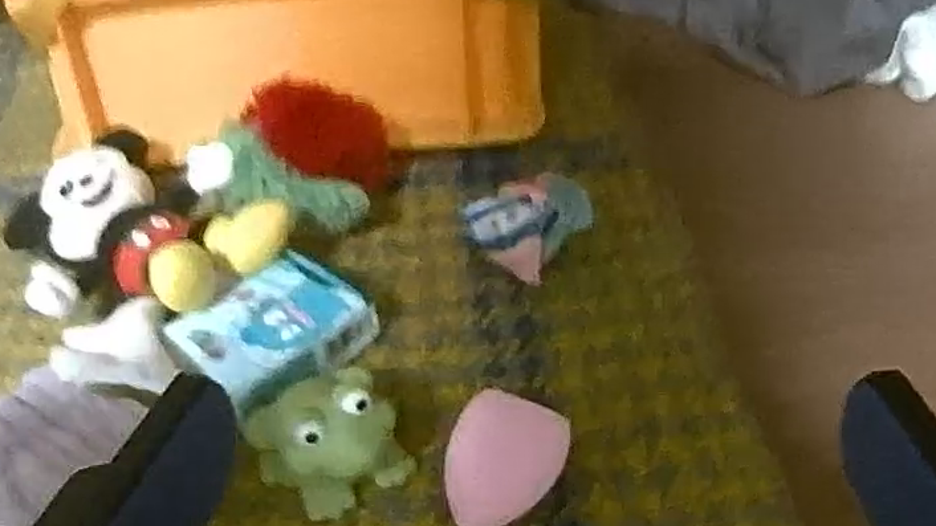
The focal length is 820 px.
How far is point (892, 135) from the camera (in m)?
0.457
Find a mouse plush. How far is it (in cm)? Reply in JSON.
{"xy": [108, 231], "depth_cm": 32.8}
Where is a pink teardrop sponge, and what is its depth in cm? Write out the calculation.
Location: (505, 459)
Edges: (447, 448), (552, 487)
Size in pixels = √((552 - 447)² + (487 - 448)²) = 112 px
True size ≈ 3.5 cm
Distance from the camera = focal length · true size / size in pixels = 820 · 3.5 / 112 = 25.6 cm
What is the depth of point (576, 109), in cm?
47.6
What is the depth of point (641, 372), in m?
0.303
